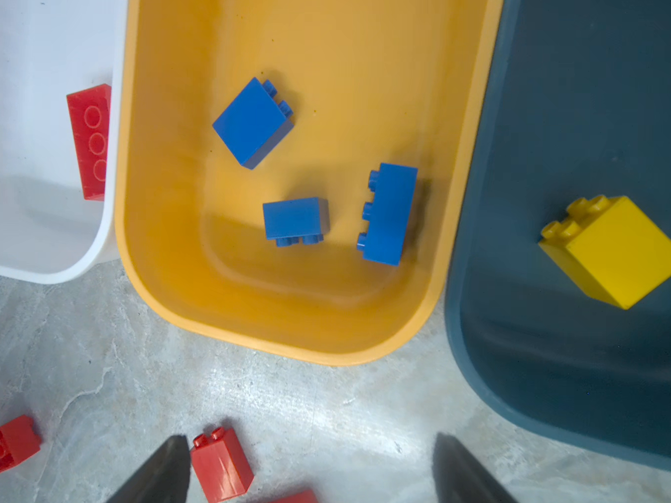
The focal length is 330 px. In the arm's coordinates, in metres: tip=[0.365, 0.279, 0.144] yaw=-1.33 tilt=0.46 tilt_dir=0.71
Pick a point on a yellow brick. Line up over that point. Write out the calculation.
Yellow brick: at (609, 246)
Where the gripper would land: (337, 372)
Error right in the image ≈ 0.122 m
Error up in the image ≈ 0.055 m
Image right, in the arm's axes = (cos(yaw), sin(yaw)) = (cos(-1.33), sin(-1.33)) = (0.238, -0.971)
Image up, in the arm's axes = (-sin(yaw), cos(yaw)) = (0.971, 0.238)
Move = error right · image right + error up · image up = 0.122 · (0.238, -0.971) + 0.055 · (0.971, 0.238) = (0.082, -0.105) m
New position = tip + move = (0.365, 0.279) + (0.082, -0.105) = (0.447, 0.174) m
Length of the move = √(0.082² + (-0.105)²) = 0.133 m
Lined up to begin with (within 0.02 m)? 0.133 ≥ 0.02, so no
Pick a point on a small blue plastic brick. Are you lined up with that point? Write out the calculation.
Small blue plastic brick: at (252, 126)
Where the gripper would land: (337, 372)
Error right in the image ≈ -0.058 m
Error up in the image ≈ 0.120 m
Image right, in the arm's axes = (cos(yaw), sin(yaw)) = (cos(-1.33), sin(-1.33)) = (0.238, -0.971)
Image up, in the arm's axes = (-sin(yaw), cos(yaw)) = (0.971, 0.238)
Move = error right · image right + error up · image up = -0.058 · (0.238, -0.971) + 0.120 · (0.971, 0.238) = (0.103, 0.085) m
New position = tip + move = (0.365, 0.279) + (0.103, 0.085) = (0.468, 0.364) m
Length of the move = √(0.103² + 0.085²) = 0.134 m
Lined up (within 0.02 m)? 0.134 ≥ 0.02, so no
